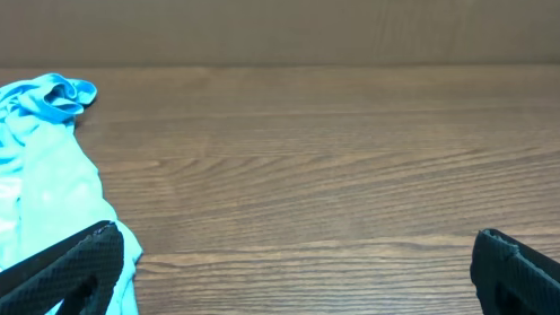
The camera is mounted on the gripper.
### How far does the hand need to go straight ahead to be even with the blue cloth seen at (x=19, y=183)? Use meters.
0.201

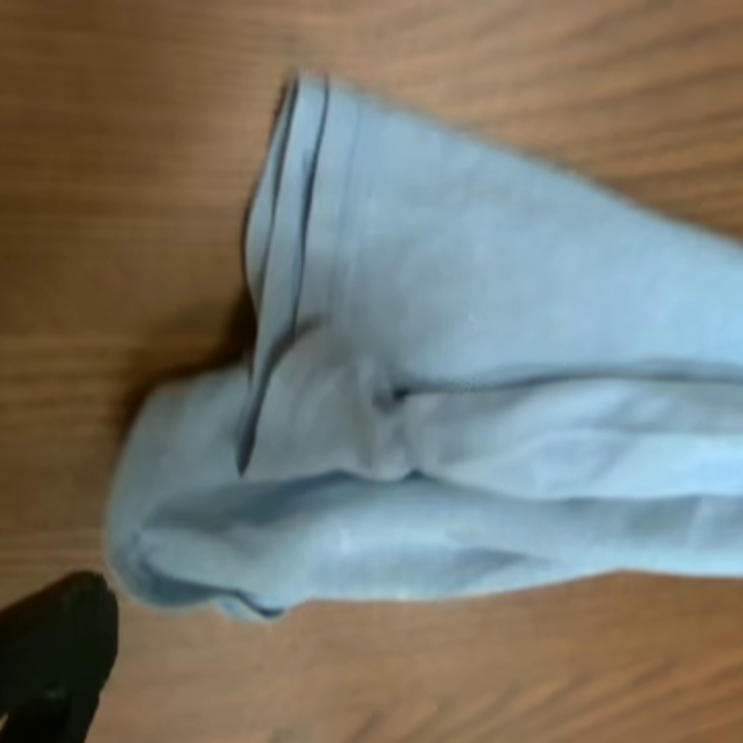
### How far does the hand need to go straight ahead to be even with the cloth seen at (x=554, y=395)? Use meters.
0.132

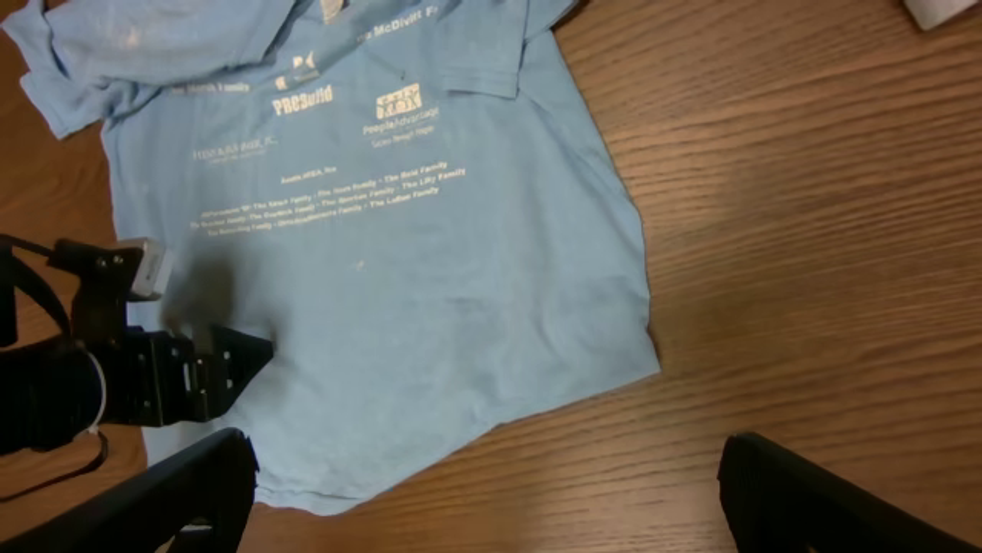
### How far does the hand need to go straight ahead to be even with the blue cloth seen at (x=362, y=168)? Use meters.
0.317

